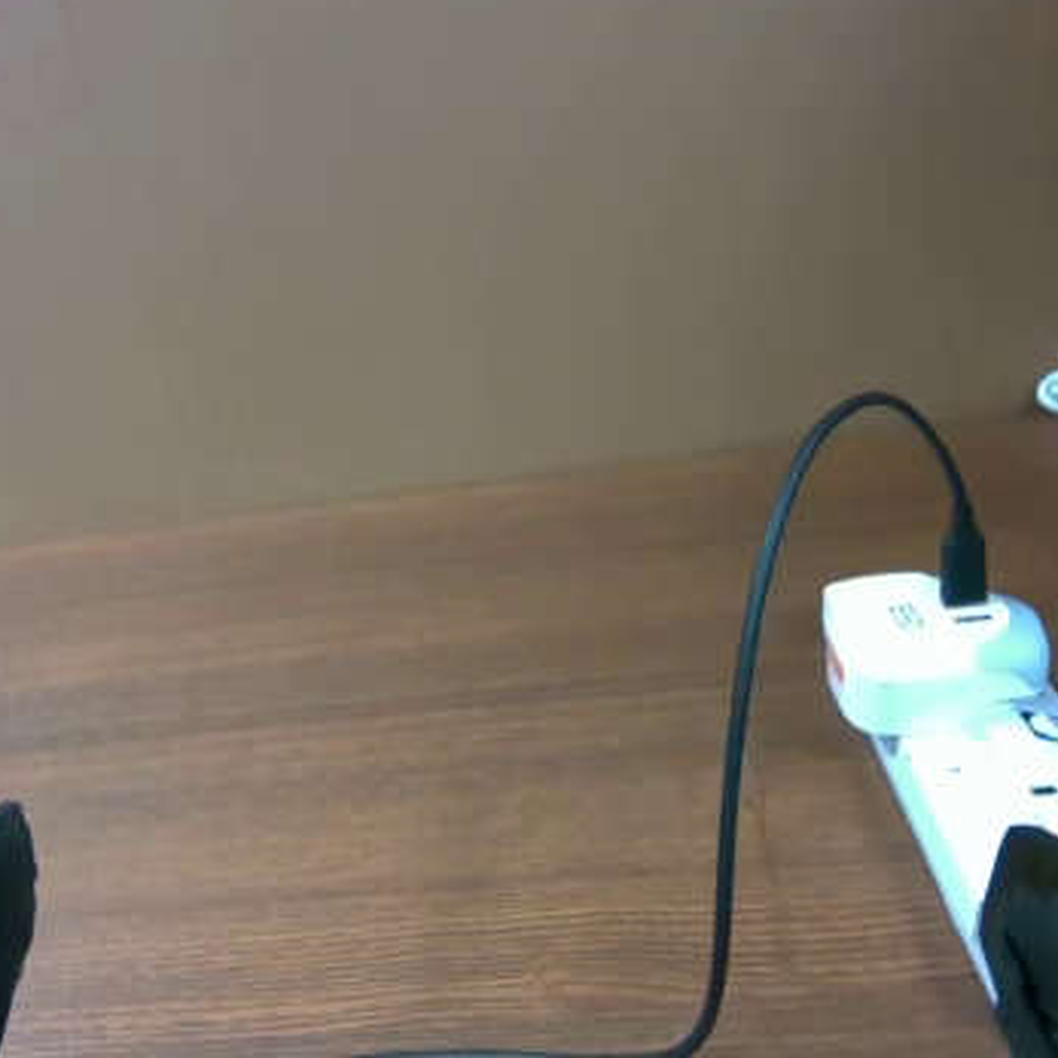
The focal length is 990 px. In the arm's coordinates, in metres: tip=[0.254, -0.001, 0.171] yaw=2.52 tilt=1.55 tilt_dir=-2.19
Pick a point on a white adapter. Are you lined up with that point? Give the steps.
White adapter: pixel (937, 672)
Where the gripper would land, going straight down: below the picture
Error right in the picture ≈ 0.119 m
Error up in the picture ≈ 0.198 m
Picture right, in the arm's axes = (cos(yaw), sin(yaw)) = (cos(2.52), sin(2.52)) = (-0.813, 0.582)
Picture up, in the arm's axes = (-sin(yaw), cos(yaw)) = (-0.582, -0.813)
Move = error right × picture right + error up × picture up = 0.119 × (-0.813, 0.582) + 0.198 × (-0.582, -0.813) = (-0.212, -0.092) m
Goal = tip + move = (0.254, -0.001) + (-0.212, -0.092) = (0.042, -0.093) m
Distance to move = √((-0.212)² + (-0.092)²) = 0.231 m
Lined up (within 0.02 m)? 0.231 ≥ 0.02, so no
